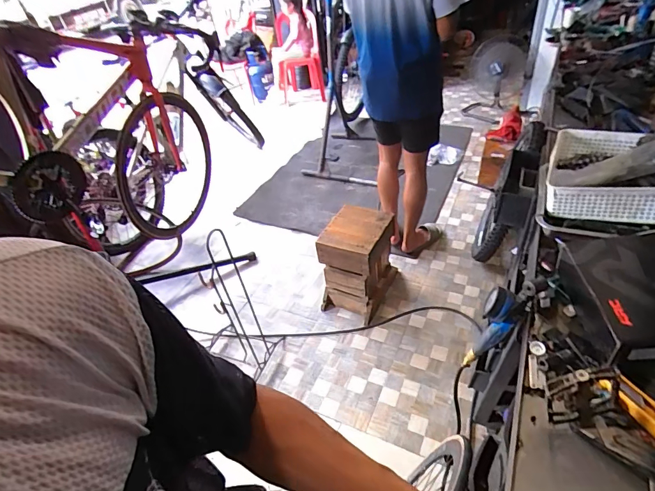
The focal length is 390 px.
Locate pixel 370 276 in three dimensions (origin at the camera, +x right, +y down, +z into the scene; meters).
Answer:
(0.183, 0.131, 1.651)

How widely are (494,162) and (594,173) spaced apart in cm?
163.9

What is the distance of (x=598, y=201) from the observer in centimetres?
75.3

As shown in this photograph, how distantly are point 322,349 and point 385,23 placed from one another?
4.301 feet

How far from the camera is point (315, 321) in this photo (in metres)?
1.831

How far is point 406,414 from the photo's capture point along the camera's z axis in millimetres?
1453

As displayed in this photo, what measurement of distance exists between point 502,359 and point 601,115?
80.1 cm

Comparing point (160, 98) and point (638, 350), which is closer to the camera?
point (638, 350)

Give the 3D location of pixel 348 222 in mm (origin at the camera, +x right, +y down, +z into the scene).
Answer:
(94, -100, 1713)

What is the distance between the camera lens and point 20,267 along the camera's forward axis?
21.0 cm

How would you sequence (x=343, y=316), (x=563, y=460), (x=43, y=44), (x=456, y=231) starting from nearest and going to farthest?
(x=563, y=460) < (x=43, y=44) < (x=343, y=316) < (x=456, y=231)

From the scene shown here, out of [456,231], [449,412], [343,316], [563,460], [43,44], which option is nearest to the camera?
[563,460]

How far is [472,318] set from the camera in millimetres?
1750

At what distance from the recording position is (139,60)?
1447mm

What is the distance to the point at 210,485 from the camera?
0.412m

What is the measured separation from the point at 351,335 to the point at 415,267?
52.8 cm

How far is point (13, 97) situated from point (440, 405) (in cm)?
175.6

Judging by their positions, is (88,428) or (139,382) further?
(139,382)

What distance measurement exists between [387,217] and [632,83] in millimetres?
949

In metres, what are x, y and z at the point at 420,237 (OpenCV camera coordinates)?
(0.505, -0.043, 2.116)

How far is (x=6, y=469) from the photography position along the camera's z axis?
17.5 cm

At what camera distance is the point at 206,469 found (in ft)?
1.375

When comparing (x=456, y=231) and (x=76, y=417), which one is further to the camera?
(x=456, y=231)
